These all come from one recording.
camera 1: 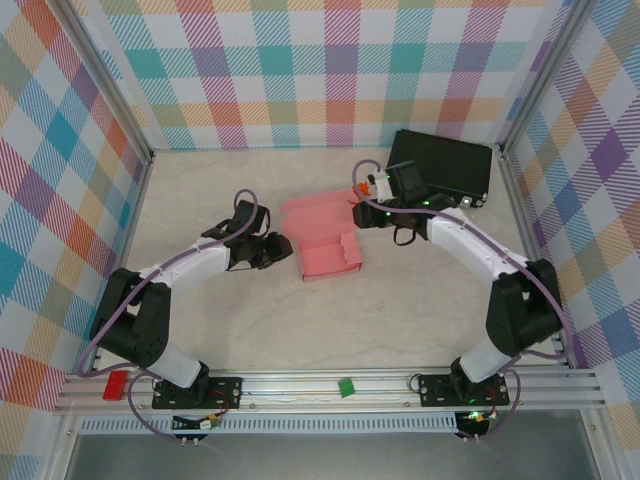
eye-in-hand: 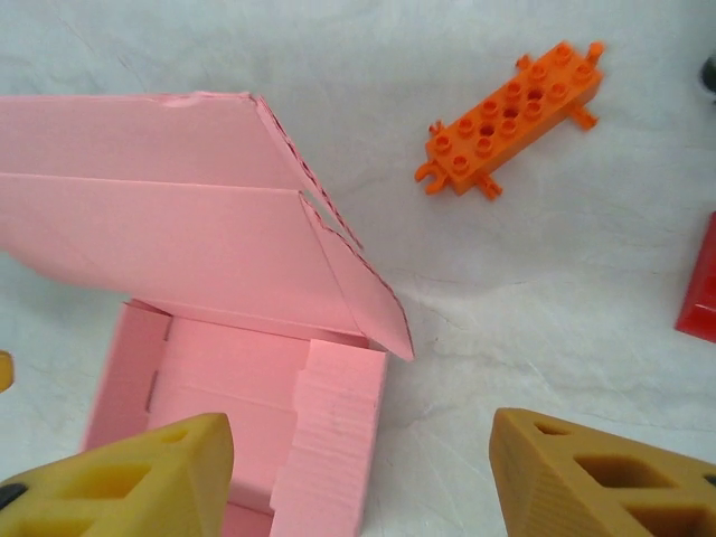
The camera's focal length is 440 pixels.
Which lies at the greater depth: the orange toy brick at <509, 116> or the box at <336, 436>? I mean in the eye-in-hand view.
The orange toy brick.
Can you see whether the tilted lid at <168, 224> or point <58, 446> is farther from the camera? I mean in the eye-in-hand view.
Point <58, 446>.
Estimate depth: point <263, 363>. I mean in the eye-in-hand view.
10.4 inches.
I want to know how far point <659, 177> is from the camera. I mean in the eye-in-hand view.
9.1 inches.
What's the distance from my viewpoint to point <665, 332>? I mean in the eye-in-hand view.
8.4 inches.
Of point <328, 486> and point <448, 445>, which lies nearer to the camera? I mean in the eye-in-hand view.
Point <328, 486>.
